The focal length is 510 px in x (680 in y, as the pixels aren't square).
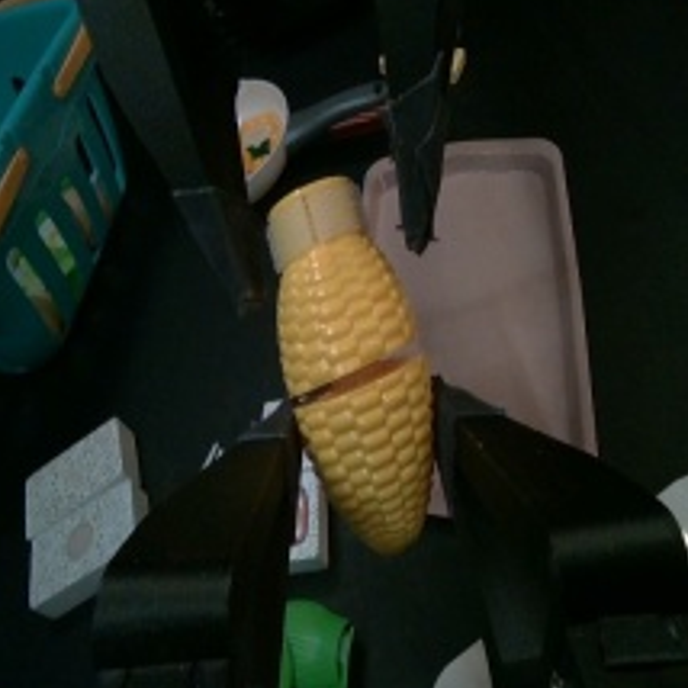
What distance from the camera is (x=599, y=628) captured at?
0.071 m

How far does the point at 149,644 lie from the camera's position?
0.070m

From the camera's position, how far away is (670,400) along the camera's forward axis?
0.288 metres

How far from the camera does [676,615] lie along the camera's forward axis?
0.072m

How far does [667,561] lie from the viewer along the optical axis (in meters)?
0.072

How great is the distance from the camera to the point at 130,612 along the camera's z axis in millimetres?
71

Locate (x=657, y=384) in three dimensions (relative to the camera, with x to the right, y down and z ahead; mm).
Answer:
(186, 18, 293)

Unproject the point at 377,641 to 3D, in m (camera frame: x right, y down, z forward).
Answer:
(0.019, 0.123, 0.279)

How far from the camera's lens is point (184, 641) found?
0.231ft

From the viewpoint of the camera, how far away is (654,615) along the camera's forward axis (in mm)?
72
